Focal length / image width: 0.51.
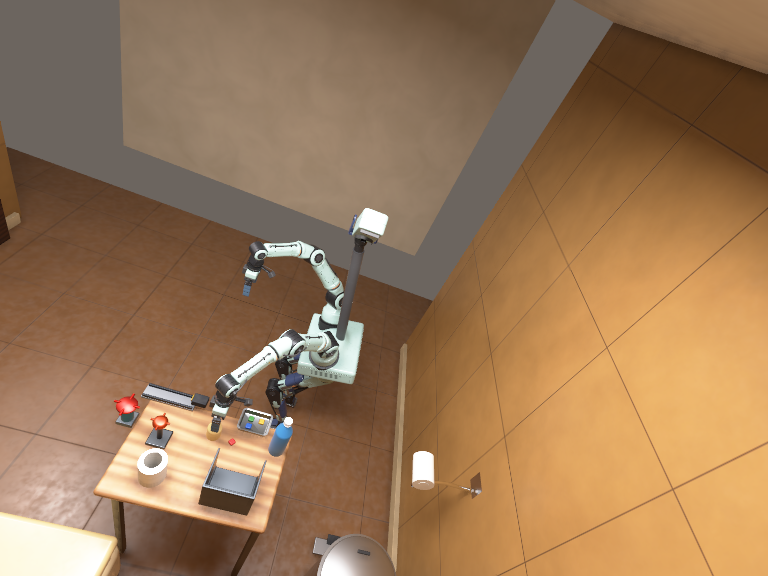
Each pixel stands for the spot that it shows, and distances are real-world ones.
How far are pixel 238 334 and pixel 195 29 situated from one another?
260.3 centimetres

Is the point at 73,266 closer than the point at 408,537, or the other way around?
the point at 408,537

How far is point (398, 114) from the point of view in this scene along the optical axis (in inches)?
145.64

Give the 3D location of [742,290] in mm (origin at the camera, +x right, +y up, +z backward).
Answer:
(847, -6, -954)

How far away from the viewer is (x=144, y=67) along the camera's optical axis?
142.55 inches

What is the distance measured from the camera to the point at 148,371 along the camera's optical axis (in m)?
2.54

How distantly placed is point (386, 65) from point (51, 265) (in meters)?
2.99

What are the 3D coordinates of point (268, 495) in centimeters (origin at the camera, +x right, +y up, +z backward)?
(-44.7, -80.3, -156.2)

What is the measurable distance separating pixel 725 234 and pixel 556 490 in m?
0.89

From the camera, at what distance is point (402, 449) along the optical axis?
8.918 feet

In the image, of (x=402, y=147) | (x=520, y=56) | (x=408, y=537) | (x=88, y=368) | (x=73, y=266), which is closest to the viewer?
(x=408, y=537)

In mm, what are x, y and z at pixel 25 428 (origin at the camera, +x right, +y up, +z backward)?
(-1850, -725, -2084)

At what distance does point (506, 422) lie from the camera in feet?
5.52

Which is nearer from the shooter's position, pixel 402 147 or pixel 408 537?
pixel 408 537

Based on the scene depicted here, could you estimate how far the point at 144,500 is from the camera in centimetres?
140.4

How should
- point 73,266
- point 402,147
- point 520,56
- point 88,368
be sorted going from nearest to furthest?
point 88,368
point 73,266
point 520,56
point 402,147

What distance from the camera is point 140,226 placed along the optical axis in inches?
133.57

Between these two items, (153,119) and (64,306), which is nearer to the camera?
(64,306)

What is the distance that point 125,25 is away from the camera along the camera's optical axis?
3.42 m

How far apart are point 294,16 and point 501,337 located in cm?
307.0

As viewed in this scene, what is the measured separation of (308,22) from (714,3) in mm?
3365

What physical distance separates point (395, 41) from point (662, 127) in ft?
8.49

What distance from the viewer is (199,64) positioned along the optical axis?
11.708 ft
